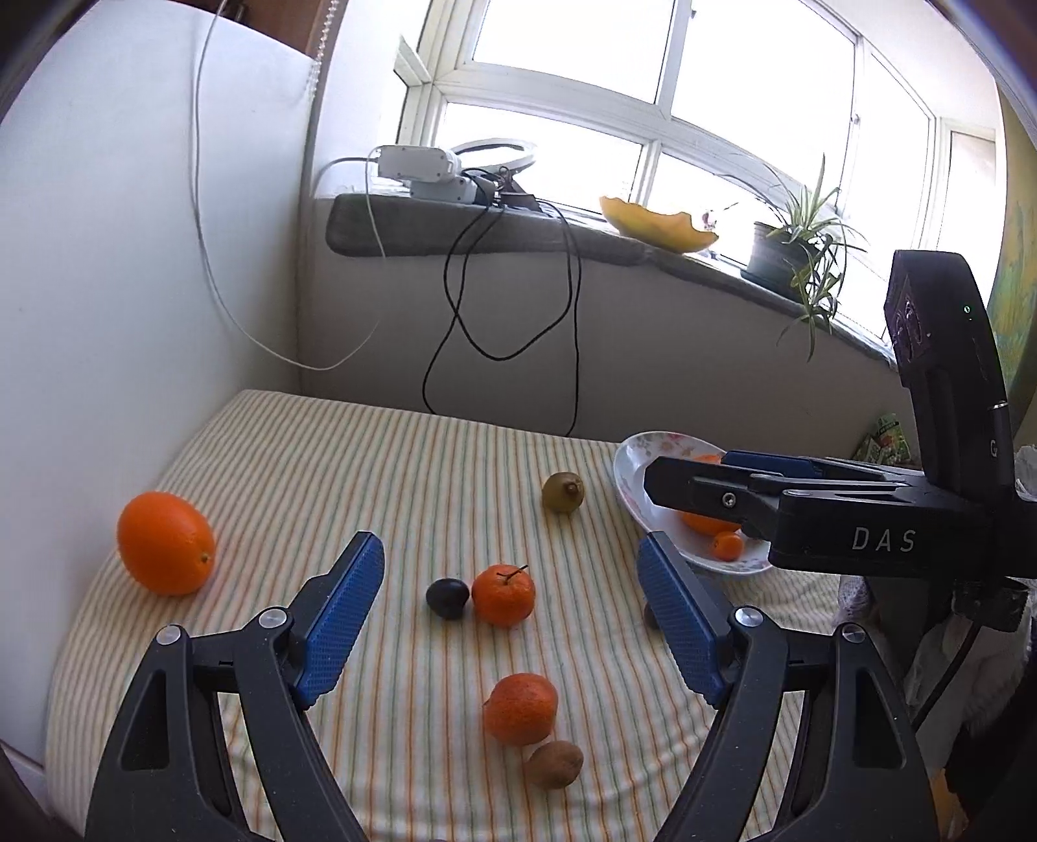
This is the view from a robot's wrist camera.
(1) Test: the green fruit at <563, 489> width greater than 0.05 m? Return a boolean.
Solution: False
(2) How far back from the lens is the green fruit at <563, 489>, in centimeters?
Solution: 29.5 cm
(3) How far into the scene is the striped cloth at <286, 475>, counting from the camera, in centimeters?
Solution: 27.9 cm
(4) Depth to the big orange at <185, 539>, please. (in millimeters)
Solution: 165 mm
